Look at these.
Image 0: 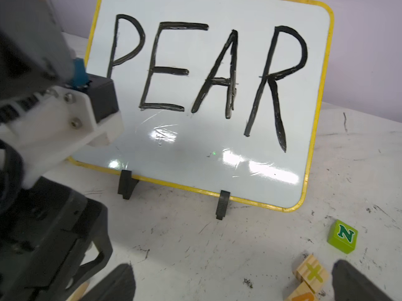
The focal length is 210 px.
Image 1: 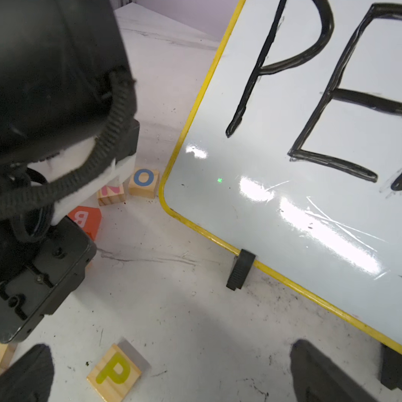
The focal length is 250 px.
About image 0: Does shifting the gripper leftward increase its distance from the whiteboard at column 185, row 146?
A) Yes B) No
B)
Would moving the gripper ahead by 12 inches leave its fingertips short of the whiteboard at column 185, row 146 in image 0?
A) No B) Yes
A)
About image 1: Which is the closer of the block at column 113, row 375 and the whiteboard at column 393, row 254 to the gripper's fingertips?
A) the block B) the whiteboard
A)
